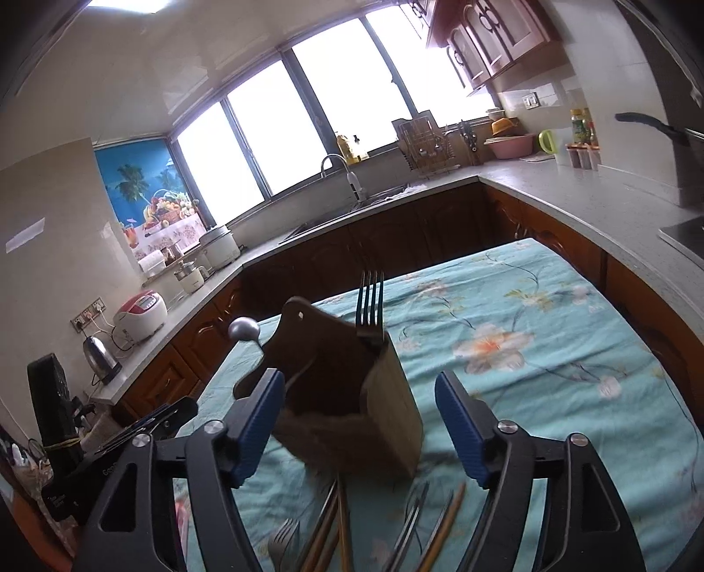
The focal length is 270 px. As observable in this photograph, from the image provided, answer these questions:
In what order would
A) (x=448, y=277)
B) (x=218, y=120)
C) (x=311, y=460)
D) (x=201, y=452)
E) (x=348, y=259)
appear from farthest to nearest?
1. (x=218, y=120)
2. (x=348, y=259)
3. (x=448, y=277)
4. (x=311, y=460)
5. (x=201, y=452)

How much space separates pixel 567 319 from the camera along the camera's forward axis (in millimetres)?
286

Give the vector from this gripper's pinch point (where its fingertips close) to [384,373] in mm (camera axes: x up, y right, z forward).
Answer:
(-16, 19, 64)

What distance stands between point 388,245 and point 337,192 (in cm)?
71.9

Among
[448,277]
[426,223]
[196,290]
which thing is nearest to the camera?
[448,277]

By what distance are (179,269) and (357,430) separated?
70.16 inches

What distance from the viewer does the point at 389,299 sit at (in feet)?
1.726

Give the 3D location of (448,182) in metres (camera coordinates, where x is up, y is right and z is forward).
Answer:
(0.568, 0.434, 1.155)

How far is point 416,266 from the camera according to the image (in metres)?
1.398

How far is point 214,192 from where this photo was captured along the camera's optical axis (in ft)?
6.773

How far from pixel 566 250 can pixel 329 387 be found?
24.54 inches

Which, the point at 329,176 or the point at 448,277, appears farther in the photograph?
the point at 329,176

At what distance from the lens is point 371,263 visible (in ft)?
4.654

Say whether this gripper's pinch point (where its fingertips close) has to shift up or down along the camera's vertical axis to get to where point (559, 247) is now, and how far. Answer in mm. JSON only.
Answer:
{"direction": "up", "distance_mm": 172}

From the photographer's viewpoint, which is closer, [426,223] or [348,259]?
[426,223]

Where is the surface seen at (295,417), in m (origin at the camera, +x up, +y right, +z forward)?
(-0.095, -0.051, 0.204)

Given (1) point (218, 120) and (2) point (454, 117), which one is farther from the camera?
(1) point (218, 120)

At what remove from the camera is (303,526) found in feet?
0.670

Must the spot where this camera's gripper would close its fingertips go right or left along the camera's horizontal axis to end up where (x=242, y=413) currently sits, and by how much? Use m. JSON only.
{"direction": "left", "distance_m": 0.041}

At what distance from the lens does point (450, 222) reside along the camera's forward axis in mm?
1237

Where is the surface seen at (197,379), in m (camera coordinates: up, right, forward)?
(-0.358, -0.737, 1.054)

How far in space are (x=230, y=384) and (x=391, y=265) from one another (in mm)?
1076

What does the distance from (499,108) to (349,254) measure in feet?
5.106

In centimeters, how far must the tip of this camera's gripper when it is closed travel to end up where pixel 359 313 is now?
8.9

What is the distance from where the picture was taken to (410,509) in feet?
0.627

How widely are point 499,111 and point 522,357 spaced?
1873 mm

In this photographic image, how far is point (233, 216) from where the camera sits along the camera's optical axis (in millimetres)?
2163
